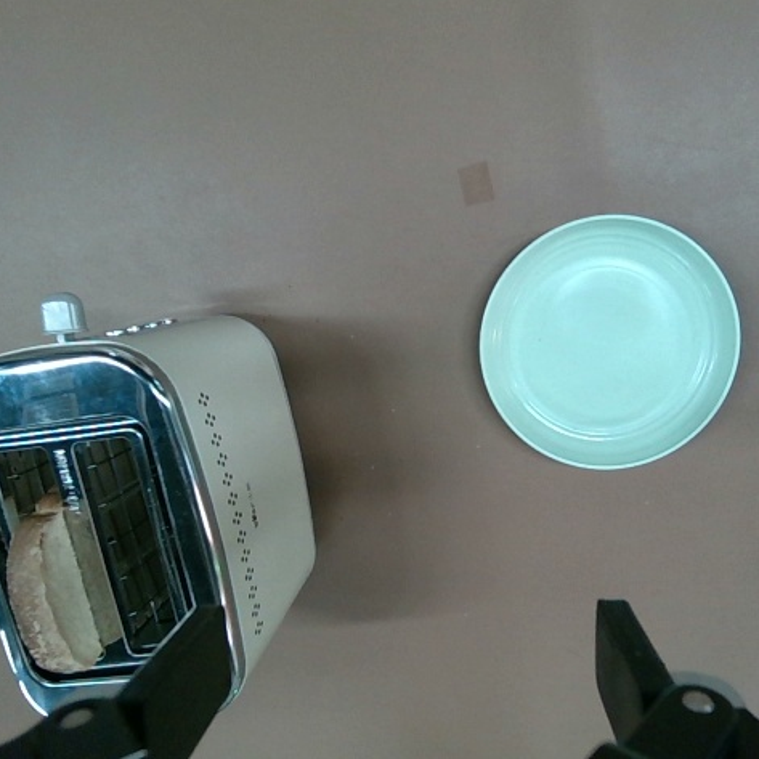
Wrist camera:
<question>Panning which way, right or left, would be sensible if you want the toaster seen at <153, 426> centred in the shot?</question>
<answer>Left</answer>
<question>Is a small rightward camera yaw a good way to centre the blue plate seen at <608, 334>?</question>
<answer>Yes</answer>
